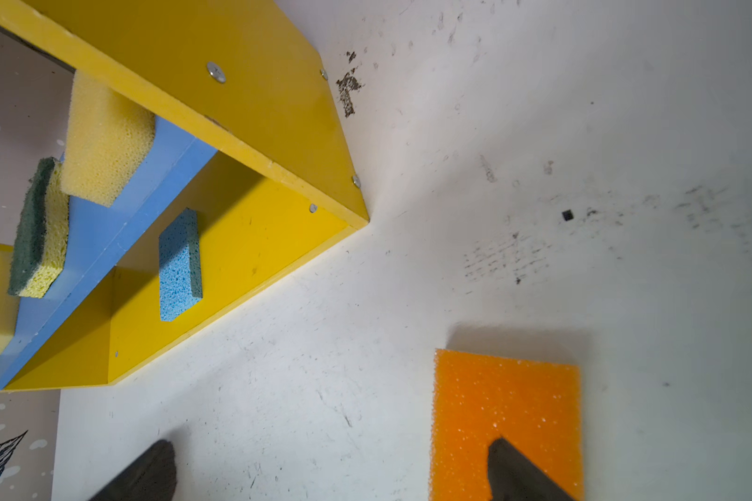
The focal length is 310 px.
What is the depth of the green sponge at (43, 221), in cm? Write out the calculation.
Real span ≈ 12.4 cm
Opposite edges: (32, 297), (53, 158)
Span in the image = √((53 − 32)² + (297 − 158)²) = 141 px
Distance from the camera = focal length × real span ÷ span in the image = 310 × 12.4 ÷ 141 = 27.3 cm
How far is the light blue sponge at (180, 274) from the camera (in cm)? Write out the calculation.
Real span ≈ 12.2 cm
Opposite edges: (179, 215), (181, 313)
Span in the image = √((181 − 179)² + (313 − 215)²) = 98 px
Distance from the camera = focal length × real span ÷ span in the image = 310 × 12.2 ÷ 98 = 38.6 cm
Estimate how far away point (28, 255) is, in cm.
25.8
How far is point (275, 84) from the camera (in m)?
0.216
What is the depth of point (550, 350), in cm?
17.0
